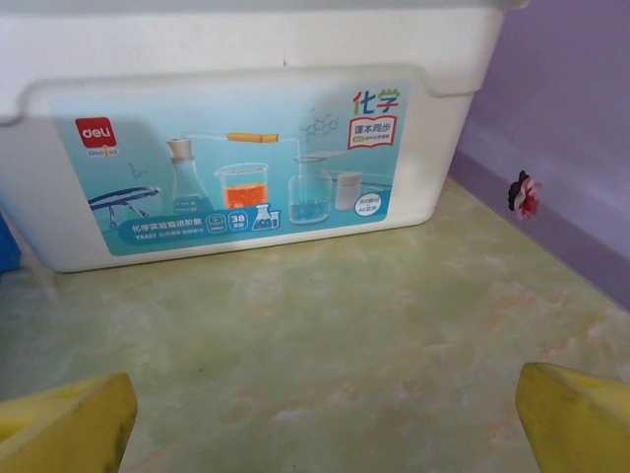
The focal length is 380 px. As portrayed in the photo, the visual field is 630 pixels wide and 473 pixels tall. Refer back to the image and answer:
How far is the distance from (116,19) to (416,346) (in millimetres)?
207

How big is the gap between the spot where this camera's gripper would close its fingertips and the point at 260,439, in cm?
9.2

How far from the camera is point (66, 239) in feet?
0.730

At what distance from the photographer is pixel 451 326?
216 mm

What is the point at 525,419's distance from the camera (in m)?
0.091

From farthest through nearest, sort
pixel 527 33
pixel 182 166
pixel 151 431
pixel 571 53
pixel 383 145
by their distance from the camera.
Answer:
1. pixel 527 33
2. pixel 571 53
3. pixel 383 145
4. pixel 182 166
5. pixel 151 431

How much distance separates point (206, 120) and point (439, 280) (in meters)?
0.170

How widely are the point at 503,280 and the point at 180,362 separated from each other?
202 millimetres

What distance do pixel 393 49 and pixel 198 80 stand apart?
10.0 cm

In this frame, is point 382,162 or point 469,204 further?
point 469,204

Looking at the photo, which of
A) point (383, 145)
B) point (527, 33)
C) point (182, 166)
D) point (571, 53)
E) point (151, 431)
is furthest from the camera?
point (527, 33)

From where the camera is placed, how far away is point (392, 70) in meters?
0.205

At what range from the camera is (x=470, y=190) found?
43.1 cm

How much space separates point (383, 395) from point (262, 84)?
0.537ft

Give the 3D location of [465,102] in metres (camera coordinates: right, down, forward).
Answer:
(0.089, -0.081, 0.231)

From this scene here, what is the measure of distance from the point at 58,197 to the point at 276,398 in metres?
0.156

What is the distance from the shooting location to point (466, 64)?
21.4 cm

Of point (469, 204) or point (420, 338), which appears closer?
point (420, 338)

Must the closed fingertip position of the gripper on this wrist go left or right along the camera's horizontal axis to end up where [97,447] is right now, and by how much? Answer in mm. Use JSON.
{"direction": "left", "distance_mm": 48}

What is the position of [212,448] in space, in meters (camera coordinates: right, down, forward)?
(-0.045, 0.090, 0.161)

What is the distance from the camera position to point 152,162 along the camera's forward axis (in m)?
0.203

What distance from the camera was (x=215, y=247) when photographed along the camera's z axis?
25.2 cm

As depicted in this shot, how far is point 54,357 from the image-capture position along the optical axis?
0.642 ft

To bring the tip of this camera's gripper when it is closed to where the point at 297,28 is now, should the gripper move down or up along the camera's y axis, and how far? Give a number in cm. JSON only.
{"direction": "up", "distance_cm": 13.4}

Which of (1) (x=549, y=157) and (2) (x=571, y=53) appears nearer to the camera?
(2) (x=571, y=53)

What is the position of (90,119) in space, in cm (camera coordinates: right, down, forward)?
(-10.9, -5.6, 18.2)

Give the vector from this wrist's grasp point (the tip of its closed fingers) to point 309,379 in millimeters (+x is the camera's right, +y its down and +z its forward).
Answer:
(-6, 34, 96)
